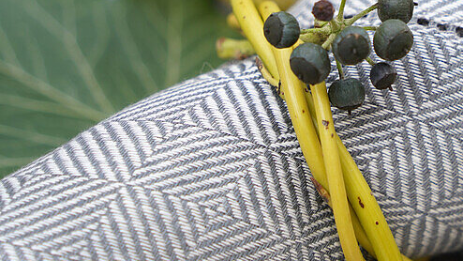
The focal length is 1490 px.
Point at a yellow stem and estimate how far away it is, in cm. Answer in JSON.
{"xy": [325, 159], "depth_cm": 25.4}
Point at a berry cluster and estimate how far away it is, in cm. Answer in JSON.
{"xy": [347, 37], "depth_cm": 25.1}
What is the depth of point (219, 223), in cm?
25.6
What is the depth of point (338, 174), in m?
0.254
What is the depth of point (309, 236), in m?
0.261
